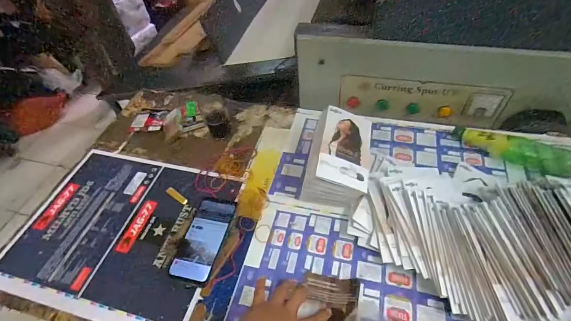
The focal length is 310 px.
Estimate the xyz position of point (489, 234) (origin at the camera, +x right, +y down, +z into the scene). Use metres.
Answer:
(0.333, 0.120, 0.501)

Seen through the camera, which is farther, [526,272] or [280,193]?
[280,193]

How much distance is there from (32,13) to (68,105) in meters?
0.54

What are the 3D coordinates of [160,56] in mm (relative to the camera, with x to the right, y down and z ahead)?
(-571, -475, 1402)

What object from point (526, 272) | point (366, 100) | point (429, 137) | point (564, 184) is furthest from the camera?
point (366, 100)

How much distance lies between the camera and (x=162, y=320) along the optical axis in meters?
0.52

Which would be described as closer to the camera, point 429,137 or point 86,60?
point 429,137

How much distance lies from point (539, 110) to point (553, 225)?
1.294 feet

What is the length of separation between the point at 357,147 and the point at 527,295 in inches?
13.63

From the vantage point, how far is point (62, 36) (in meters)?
1.88

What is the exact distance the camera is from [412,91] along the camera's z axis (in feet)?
2.51

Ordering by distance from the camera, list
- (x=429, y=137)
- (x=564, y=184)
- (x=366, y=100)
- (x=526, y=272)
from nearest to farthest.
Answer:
1. (x=526, y=272)
2. (x=564, y=184)
3. (x=429, y=137)
4. (x=366, y=100)

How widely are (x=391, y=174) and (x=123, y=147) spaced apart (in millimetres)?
640

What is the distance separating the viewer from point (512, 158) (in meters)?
0.65

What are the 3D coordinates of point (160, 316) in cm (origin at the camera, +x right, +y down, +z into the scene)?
(-21.1, 26.4, 52.1)

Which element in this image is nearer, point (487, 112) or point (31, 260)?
point (31, 260)

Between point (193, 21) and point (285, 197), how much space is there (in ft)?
3.57

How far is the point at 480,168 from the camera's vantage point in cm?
64.6

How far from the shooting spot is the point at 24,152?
1.86 m

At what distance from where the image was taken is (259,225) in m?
0.61

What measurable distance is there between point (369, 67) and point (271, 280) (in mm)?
540

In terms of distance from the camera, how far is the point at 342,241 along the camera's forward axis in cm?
57.8

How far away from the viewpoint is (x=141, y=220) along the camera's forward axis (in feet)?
2.09
